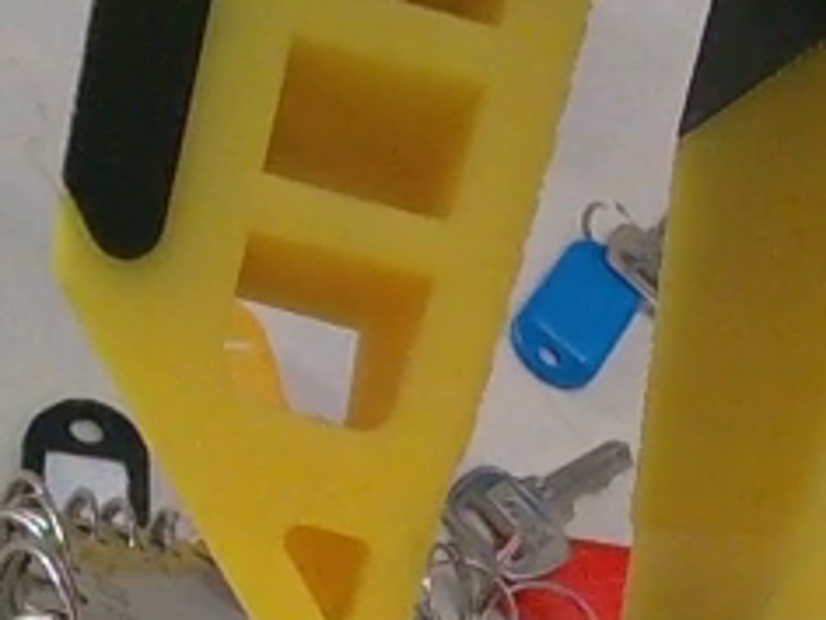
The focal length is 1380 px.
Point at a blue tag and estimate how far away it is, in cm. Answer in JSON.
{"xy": [579, 313], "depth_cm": 30.9}
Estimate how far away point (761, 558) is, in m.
0.088
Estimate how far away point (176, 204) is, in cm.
7.6
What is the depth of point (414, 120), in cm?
7.9
